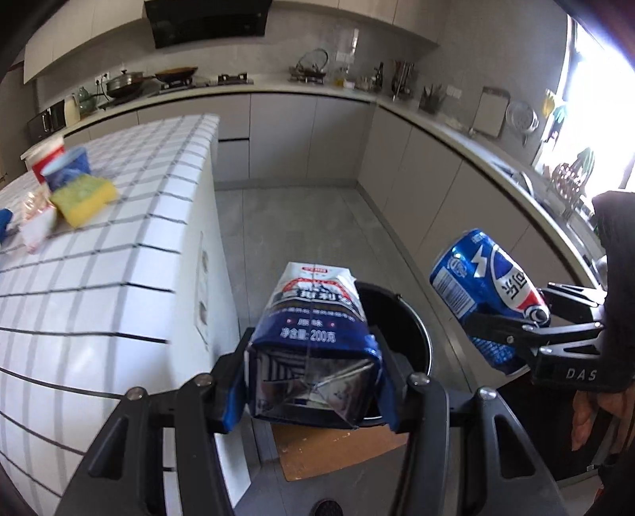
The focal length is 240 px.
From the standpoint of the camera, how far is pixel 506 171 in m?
0.80

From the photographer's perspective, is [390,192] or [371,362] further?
[390,192]

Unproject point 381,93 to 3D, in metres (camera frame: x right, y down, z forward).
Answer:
(0.633, -1.546, 1.639)

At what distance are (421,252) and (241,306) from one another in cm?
100.5

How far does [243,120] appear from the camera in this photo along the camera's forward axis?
51.73 inches

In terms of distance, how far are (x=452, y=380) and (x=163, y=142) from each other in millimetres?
1373

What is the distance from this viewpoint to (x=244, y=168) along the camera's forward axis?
161.1cm

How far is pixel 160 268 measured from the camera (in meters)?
0.15

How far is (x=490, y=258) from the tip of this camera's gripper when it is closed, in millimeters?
132

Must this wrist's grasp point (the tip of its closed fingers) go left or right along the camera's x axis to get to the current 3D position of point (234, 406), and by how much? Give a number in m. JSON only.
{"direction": "left", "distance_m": 0.026}

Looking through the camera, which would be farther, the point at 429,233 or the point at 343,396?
the point at 429,233

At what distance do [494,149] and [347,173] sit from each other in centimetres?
115.4

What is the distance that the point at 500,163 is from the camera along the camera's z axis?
82.8 centimetres

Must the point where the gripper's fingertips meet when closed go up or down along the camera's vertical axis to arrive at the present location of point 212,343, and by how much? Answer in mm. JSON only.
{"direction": "down", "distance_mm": 92}

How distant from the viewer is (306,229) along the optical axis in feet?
5.01

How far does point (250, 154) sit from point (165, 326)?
1.67 metres

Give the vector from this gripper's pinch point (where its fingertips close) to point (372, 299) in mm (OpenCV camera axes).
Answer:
(113, 16, 294)

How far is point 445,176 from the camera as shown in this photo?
3.202 feet

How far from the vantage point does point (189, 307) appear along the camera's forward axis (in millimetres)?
270

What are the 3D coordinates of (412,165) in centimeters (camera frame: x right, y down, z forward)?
(58.1, -59.6, 119.7)

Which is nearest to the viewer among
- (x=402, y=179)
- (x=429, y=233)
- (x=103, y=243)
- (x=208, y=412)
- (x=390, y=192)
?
(x=208, y=412)

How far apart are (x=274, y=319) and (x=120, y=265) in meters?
0.14

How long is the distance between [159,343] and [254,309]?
101.1cm

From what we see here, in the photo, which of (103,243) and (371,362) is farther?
(103,243)

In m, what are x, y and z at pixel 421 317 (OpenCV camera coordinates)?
(0.602, 0.251, 1.195)

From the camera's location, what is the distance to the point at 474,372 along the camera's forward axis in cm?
89.9

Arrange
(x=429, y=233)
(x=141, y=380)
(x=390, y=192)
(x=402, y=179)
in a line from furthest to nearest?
(x=390, y=192)
(x=402, y=179)
(x=429, y=233)
(x=141, y=380)
